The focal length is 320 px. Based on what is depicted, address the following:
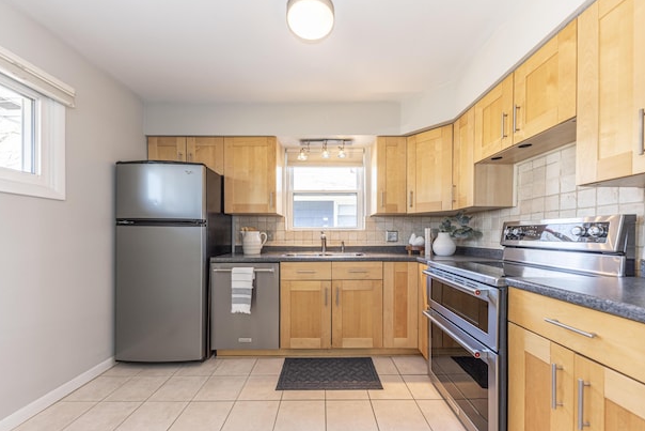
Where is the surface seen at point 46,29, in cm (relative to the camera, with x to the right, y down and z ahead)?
(-177, -119, 201)

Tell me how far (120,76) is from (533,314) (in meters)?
3.23

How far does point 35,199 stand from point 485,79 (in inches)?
117

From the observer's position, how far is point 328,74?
254 centimetres

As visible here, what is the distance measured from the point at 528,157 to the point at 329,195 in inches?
77.4

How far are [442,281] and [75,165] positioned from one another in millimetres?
2671

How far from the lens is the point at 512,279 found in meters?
1.38

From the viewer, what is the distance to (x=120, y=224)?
260cm

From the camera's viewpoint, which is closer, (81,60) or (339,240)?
(81,60)

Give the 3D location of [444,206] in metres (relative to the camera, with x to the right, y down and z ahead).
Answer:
(1.07, -0.07, 2.78)

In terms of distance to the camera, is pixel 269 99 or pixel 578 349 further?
pixel 269 99

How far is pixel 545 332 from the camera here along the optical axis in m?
1.20

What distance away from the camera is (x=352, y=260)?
111 inches

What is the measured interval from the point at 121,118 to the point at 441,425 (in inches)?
131

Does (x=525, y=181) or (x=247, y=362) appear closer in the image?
(x=525, y=181)

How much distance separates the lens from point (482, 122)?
7.49ft

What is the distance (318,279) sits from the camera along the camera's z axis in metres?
2.82

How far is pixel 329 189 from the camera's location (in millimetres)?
3644

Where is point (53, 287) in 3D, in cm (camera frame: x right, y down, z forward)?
(-174, 46, 204)

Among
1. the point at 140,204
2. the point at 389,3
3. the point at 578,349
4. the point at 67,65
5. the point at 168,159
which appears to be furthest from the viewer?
the point at 168,159

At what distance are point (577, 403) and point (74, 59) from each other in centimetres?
334

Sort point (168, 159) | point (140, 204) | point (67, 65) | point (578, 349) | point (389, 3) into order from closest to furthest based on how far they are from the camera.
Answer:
point (578, 349)
point (389, 3)
point (67, 65)
point (140, 204)
point (168, 159)

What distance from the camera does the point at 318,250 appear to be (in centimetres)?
348
